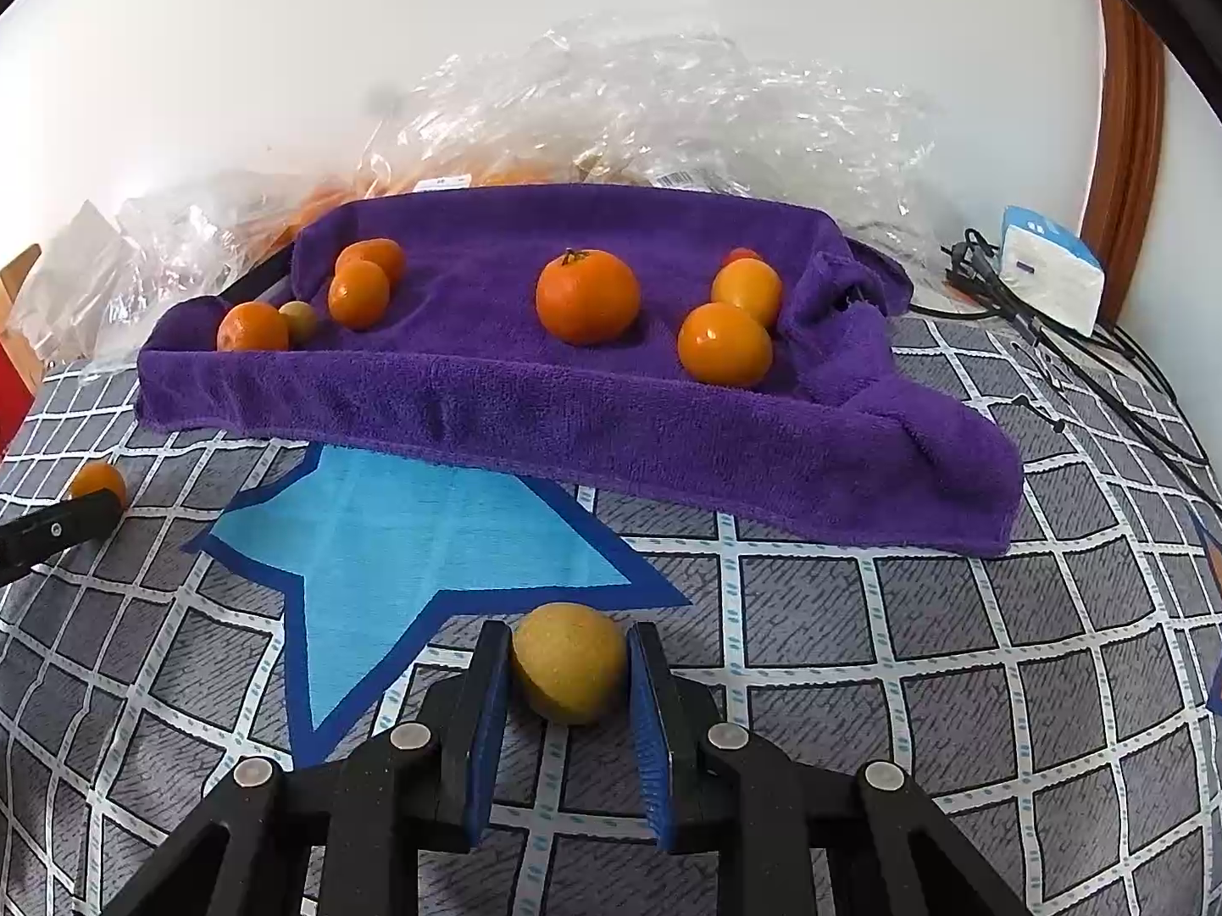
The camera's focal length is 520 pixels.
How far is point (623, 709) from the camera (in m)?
0.12
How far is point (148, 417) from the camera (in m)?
0.21
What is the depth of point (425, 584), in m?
0.14
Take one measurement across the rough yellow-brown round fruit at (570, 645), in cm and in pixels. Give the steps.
True span: about 2.7 cm
Edge pixels: (570, 603), (570, 724)
Span in the image = 724 - 603 = 121 px
